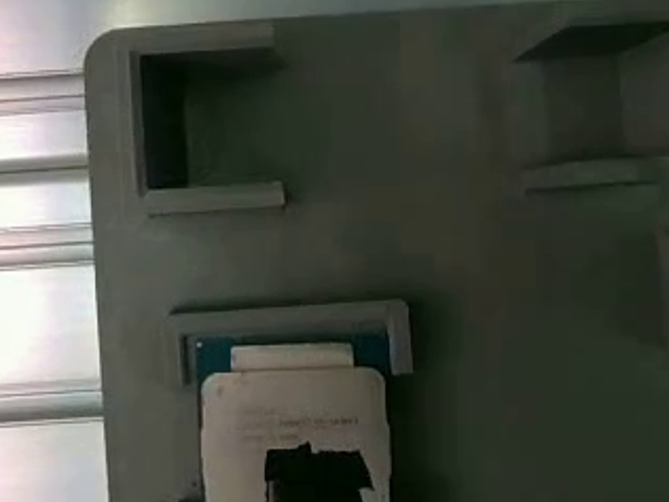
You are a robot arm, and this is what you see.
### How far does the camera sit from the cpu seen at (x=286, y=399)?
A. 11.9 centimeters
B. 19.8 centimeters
B. 19.8 centimeters

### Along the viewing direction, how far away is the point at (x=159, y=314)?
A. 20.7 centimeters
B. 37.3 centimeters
A. 20.7 centimeters

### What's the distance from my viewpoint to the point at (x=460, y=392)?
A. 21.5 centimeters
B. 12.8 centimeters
A. 21.5 centimeters

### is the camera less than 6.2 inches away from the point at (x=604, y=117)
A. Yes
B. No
B. No

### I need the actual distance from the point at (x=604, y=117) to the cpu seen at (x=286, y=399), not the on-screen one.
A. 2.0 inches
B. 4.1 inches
B. 4.1 inches

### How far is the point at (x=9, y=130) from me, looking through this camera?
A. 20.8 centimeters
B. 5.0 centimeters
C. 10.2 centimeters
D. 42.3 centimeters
A. 20.8 centimeters

